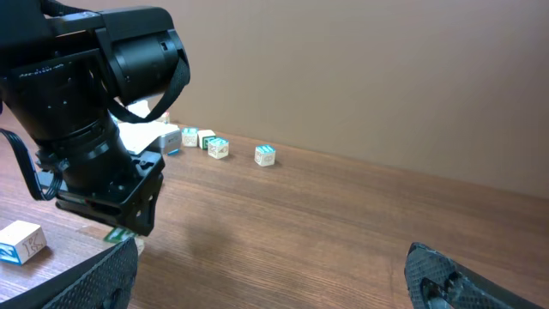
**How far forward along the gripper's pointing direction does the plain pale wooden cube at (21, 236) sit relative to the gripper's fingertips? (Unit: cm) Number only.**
15.2

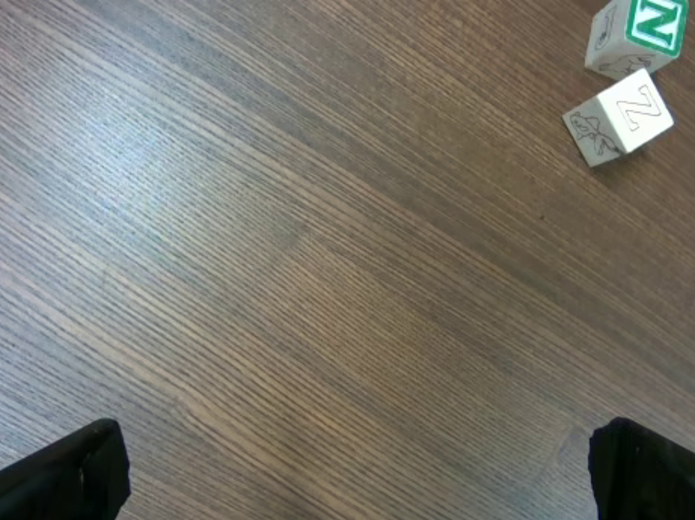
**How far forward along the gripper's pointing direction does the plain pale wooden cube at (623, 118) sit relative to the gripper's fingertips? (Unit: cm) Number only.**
16.2

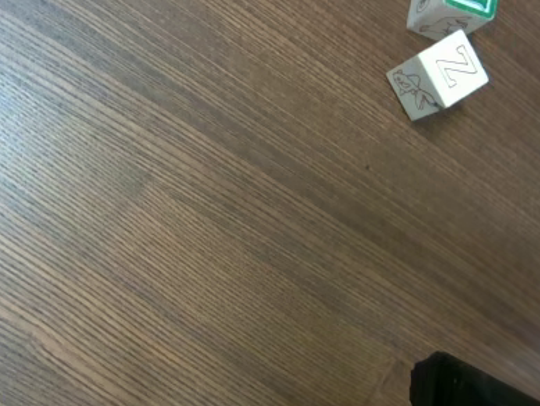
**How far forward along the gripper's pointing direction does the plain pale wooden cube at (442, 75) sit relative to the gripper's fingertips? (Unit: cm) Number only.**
16.2

